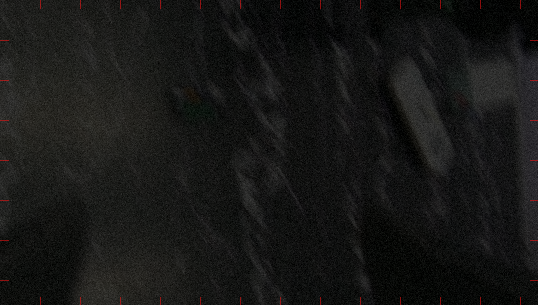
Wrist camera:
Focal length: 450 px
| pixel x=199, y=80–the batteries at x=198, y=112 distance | 3 centimetres |
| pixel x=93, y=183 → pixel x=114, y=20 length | 12 centimetres |
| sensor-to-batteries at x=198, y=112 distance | 35 centimetres |
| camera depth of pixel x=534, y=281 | 9 centimetres |
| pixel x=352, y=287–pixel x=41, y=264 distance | 40 centimetres |
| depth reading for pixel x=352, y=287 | 47 centimetres |
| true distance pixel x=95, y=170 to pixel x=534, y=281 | 28 centimetres |
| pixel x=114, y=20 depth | 32 centimetres |
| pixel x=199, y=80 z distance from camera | 36 centimetres |
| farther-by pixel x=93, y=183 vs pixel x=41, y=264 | 20 centimetres |
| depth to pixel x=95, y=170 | 31 centimetres |
